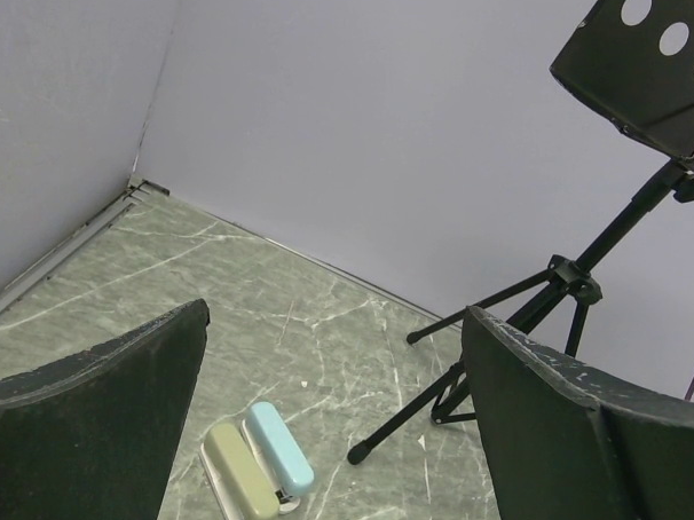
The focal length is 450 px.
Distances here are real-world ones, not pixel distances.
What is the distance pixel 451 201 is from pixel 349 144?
0.636ft

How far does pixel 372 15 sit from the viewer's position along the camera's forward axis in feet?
2.036

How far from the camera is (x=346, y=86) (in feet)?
2.203

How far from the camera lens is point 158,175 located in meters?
0.766

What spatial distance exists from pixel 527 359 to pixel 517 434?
1.7 cm

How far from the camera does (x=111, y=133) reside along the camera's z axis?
0.609 metres

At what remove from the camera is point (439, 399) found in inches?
24.13

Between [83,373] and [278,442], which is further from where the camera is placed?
[278,442]

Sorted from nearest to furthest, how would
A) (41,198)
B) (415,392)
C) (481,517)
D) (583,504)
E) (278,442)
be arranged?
(583,504), (278,442), (41,198), (481,517), (415,392)

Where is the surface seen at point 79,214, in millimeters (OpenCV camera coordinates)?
(-370, -63, 620)

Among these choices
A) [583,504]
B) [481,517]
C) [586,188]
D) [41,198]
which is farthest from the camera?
[586,188]

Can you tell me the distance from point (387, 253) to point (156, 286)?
0.397 meters

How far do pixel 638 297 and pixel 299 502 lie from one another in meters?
0.722

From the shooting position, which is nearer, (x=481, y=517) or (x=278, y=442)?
(x=278, y=442)

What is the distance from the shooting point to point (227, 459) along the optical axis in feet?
1.332

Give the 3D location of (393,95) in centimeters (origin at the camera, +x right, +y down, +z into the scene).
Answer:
(7.0, -24.7, 67.3)

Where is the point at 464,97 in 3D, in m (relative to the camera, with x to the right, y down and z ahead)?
(0.175, -0.242, 0.666)

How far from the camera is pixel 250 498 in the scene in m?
0.381

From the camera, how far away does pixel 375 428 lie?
1.889 ft

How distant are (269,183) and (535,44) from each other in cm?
45.4

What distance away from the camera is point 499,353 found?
10.9 centimetres

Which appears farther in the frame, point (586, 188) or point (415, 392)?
point (586, 188)

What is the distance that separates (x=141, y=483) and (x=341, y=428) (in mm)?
473
